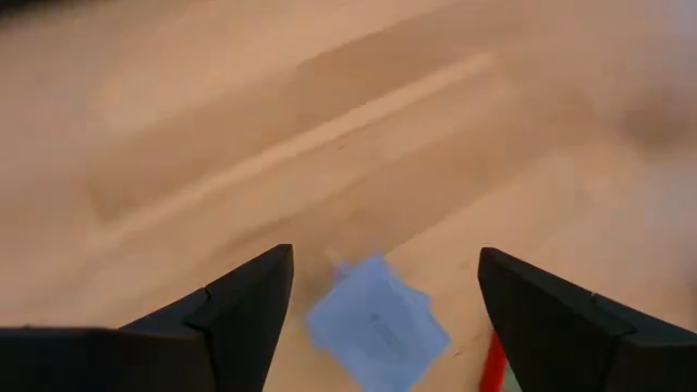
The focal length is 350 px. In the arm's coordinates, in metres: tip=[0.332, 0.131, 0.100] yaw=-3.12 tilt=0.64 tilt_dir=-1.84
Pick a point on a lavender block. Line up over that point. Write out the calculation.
Lavender block: pixel (375, 325)
Where the gripper would land: (349, 271)
Error right in the image ≈ 0.012 m
Error up in the image ≈ -0.023 m
Image right, in the arm's axes = (cos(yaw), sin(yaw)) = (cos(-3.12), sin(-3.12)) = (-1.000, -0.022)
Image up, in the arm's axes = (-sin(yaw), cos(yaw)) = (0.022, -1.000)
Move = error right × image right + error up × image up = 0.012 × (-1.000, -0.022) + (-0.023) × (0.022, -1.000) = (-0.013, 0.023) m
Goal = tip + move = (0.332, 0.131) + (-0.013, 0.023) = (0.319, 0.154) m
Distance to move = √((-0.013)² + 0.023²) = 0.026 m
Lined up to begin with (within 0.02 m)? 0.026 ≥ 0.02, so no
